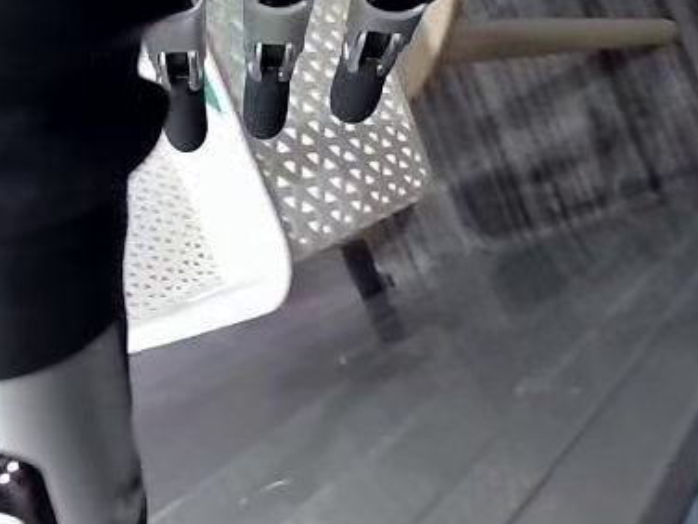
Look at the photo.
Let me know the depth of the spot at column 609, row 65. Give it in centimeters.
Close to 65.8 centimeters.
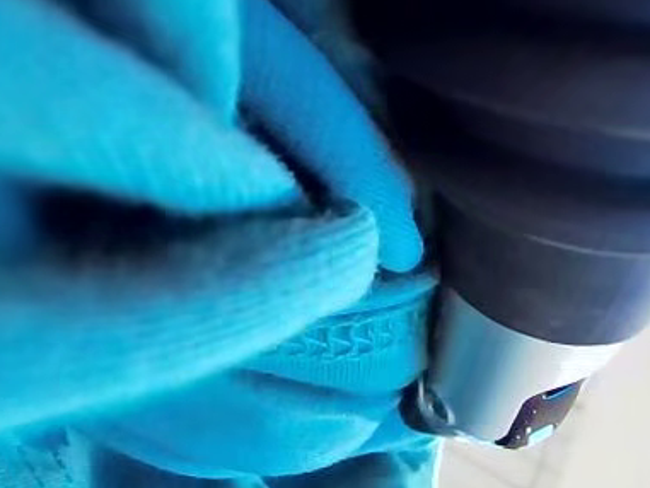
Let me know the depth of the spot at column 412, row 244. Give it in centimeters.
Close to 7.3 centimeters.
